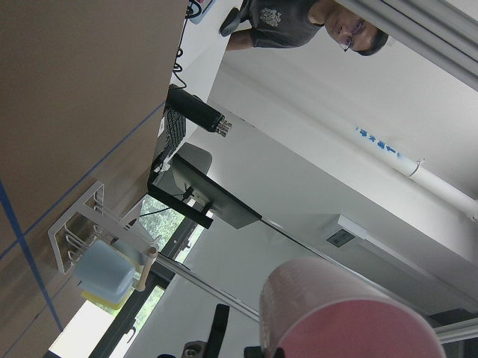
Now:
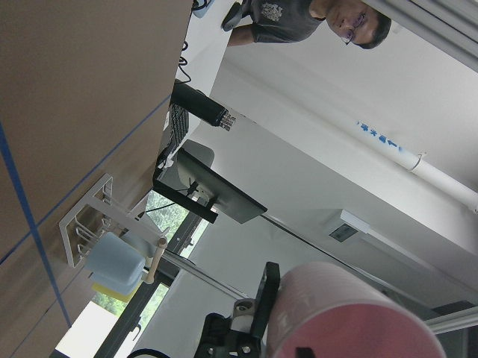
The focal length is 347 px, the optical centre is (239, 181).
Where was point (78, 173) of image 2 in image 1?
[68, 181]
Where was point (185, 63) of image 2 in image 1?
[180, 69]
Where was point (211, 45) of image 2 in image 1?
[209, 50]
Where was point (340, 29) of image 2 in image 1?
[339, 36]
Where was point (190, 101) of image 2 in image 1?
[186, 106]
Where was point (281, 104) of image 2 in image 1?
[280, 108]
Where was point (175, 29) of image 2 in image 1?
[169, 37]
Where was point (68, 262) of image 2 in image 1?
[58, 269]
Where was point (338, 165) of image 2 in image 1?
[336, 170]
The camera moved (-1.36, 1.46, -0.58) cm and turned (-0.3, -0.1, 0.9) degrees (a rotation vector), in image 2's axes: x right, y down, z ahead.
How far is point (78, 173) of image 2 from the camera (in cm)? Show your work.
In image 1: (68, 181)
Lens distortion: small
Without the rotation = (68, 181) rotated by (0.3, 0.1, -0.9) degrees = (69, 182)
Parallax in x = 69 - 78 = -9 px, too small to triangulate
Depth by eye ≈ 56.3 cm
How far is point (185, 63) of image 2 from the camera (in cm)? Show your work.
In image 1: (180, 69)
Lens distortion: small
Without the rotation = (180, 69) rotated by (0.3, 0.1, -0.9) degrees = (179, 68)
Parallax in x = 179 - 185 = -6 px, too small to triangulate
Depth by eye ≈ 80.7 cm
